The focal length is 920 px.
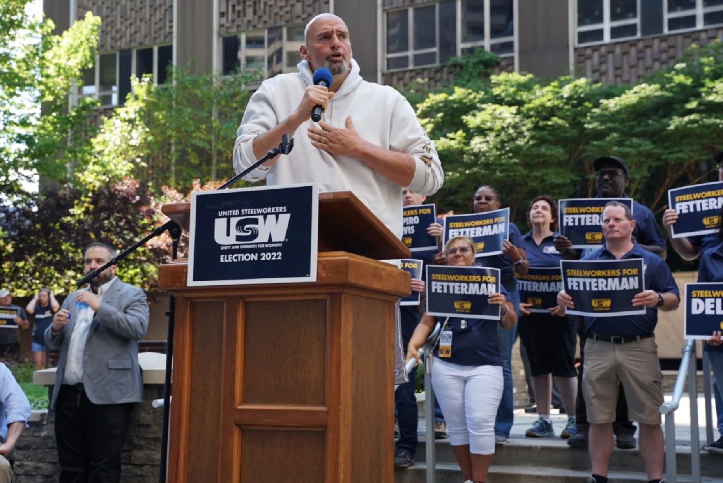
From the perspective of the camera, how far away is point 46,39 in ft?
74.9

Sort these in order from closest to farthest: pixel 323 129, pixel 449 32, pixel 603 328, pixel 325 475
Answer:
pixel 325 475
pixel 323 129
pixel 603 328
pixel 449 32

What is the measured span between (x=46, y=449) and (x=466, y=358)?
3.59m

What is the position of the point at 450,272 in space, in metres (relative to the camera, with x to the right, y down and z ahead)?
(0.66, 0.23, 6.80)

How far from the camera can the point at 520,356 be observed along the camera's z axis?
14.3 m

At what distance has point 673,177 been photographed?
69.8ft

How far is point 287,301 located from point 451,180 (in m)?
19.8

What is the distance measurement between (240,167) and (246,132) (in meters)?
0.14

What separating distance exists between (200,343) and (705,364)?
537cm

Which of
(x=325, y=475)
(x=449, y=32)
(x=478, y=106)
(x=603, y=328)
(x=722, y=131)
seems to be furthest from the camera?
(x=449, y=32)

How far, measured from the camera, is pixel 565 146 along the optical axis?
2219cm

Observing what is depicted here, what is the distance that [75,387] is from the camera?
704 centimetres

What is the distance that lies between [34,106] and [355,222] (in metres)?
21.7

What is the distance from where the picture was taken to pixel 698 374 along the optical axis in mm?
16656

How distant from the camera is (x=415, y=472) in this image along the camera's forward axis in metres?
7.32

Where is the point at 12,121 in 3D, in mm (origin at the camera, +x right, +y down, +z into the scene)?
(-8413, -2883, 22141)

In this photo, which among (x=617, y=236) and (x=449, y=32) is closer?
(x=617, y=236)

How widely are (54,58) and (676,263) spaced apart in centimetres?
1613

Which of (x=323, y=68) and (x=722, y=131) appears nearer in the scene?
(x=323, y=68)

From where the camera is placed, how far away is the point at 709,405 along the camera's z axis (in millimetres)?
7254

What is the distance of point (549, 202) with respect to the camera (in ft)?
27.4

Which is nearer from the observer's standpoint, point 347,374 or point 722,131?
point 347,374

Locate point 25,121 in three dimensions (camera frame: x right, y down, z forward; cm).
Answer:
(-812, -291, 2223)
